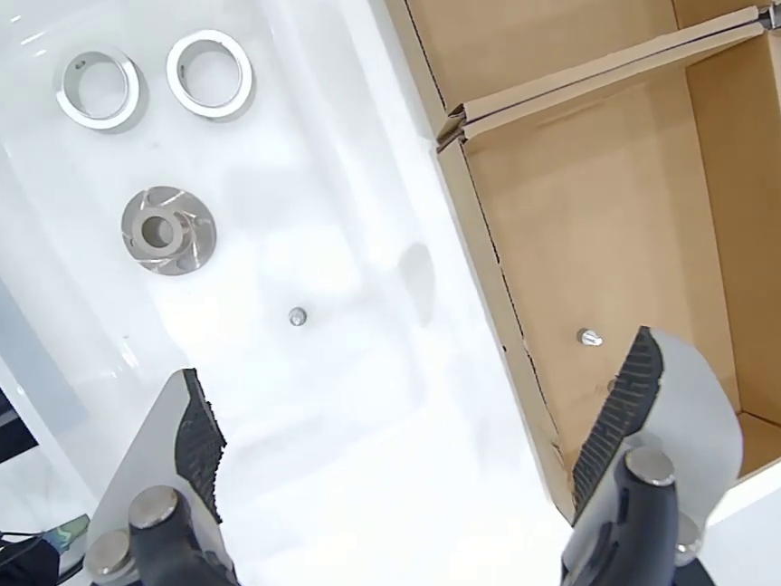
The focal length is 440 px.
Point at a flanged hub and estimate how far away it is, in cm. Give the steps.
Position in the image: (167, 230)
Opposite edges: (154, 272), (182, 190)
Size in pixels = √((182 − 154)² + (272 − 190)²) = 87 px
Real size ≈ 5.4 cm
Depth = focal length × real size ÷ size in pixels = 440 × 5.4 ÷ 87 = 27.3 cm
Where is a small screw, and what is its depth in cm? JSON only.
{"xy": [589, 335], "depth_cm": 35.2}
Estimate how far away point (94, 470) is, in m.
0.317
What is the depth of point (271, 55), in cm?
26.8
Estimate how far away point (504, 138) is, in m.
0.298
